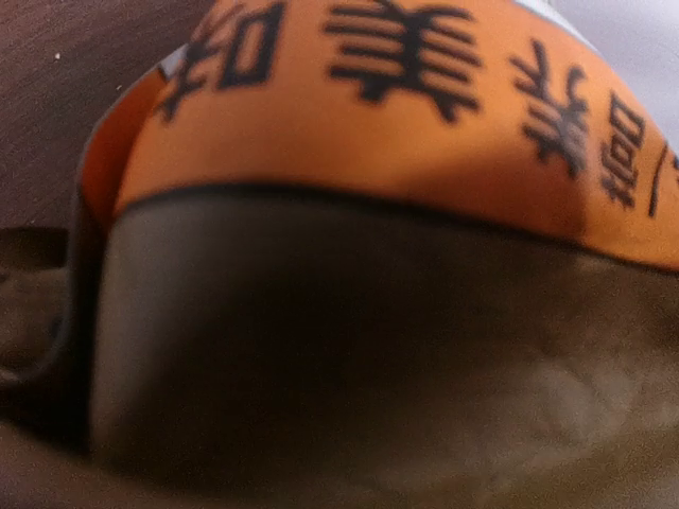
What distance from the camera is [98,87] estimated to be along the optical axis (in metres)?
0.15

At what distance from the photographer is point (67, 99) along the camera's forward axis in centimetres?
14.5

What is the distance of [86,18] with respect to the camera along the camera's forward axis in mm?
149

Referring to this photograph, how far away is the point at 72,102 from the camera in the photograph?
0.482 ft

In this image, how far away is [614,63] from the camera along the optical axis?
361 mm

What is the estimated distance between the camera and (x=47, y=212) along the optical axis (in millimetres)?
139

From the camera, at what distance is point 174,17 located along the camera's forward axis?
0.585 ft

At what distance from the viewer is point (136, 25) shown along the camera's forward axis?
166mm
